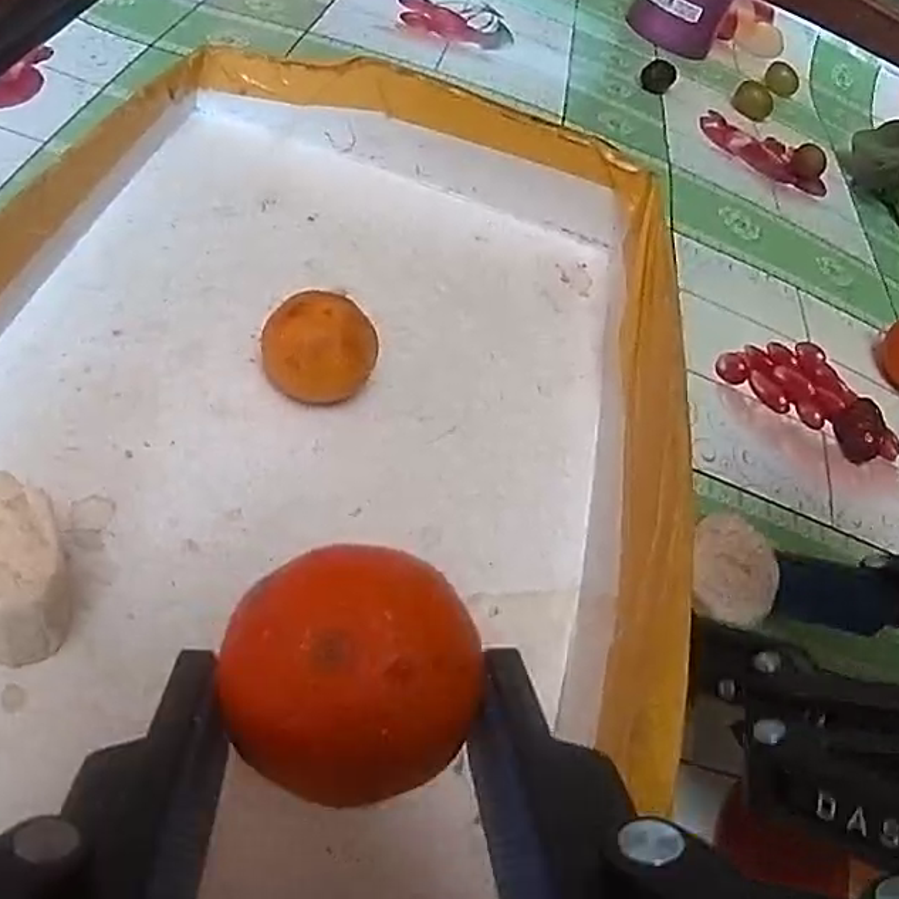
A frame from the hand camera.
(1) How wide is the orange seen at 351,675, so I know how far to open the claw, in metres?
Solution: The orange seen at 351,675: about 0.035 metres.
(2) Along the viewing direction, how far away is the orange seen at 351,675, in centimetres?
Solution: It's roughly 10.1 centimetres from the lens.
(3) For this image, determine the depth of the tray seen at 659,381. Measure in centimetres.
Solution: Its depth is about 23.5 centimetres.
